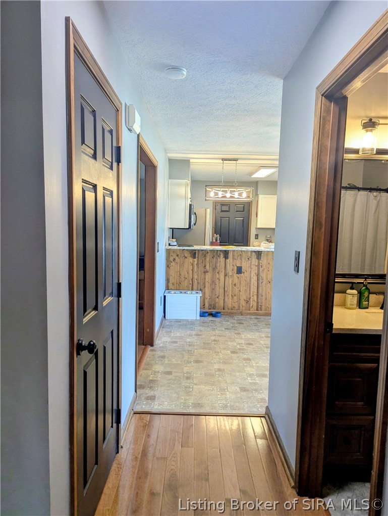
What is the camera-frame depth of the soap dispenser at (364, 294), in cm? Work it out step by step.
Edges: (365, 279), (363, 309)
Physical span across the view ≈ 19.3 cm
Span in pixels = √((365 - 363)² + (309 - 279)²) = 30 px
Focal length ≈ 360 px
Depth = focal length × physical span / span in pixels = 360 × 19.3 / 30 = 231.6 cm
